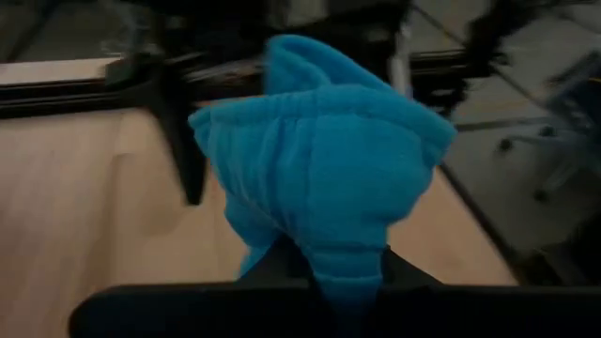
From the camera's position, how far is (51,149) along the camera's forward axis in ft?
1.492

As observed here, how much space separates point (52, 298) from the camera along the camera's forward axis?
12.27 inches

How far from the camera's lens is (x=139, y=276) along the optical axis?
0.332 m

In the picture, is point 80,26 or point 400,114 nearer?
point 400,114

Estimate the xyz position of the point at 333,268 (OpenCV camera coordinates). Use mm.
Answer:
(7, 22, 68)

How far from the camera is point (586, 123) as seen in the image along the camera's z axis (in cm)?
141.9

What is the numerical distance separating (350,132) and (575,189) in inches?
85.97

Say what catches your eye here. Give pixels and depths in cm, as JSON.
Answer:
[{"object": "cloth", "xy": [324, 160], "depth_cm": 6.9}, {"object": "blue garment", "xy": [345, 272], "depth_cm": 6.7}]

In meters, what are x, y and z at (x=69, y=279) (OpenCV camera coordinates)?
(-0.252, 0.116, 0.325)

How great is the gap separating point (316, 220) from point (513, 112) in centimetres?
260.8

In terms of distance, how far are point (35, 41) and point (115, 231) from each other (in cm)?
309.9

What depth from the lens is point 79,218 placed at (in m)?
0.377

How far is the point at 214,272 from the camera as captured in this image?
341 millimetres

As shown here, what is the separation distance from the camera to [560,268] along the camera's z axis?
309 mm

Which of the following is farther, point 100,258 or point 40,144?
point 40,144

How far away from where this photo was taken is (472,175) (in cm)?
171.7

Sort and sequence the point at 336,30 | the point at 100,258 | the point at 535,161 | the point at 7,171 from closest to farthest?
the point at 336,30
the point at 100,258
the point at 7,171
the point at 535,161

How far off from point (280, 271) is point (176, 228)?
35.1 centimetres
